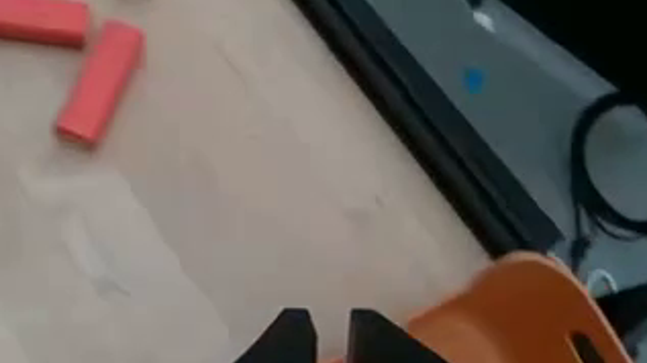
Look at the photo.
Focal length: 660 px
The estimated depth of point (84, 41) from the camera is 38.0 cm.
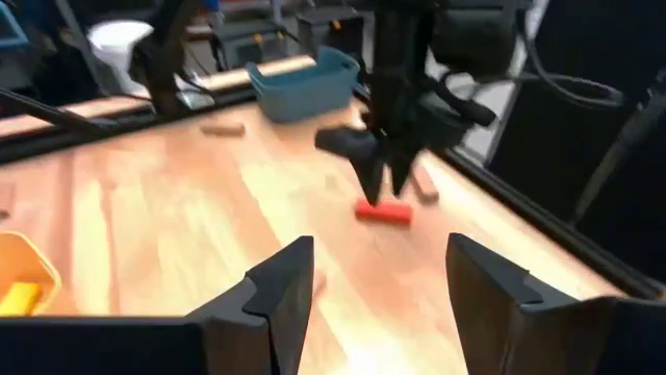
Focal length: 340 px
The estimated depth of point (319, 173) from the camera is 53.8 cm.
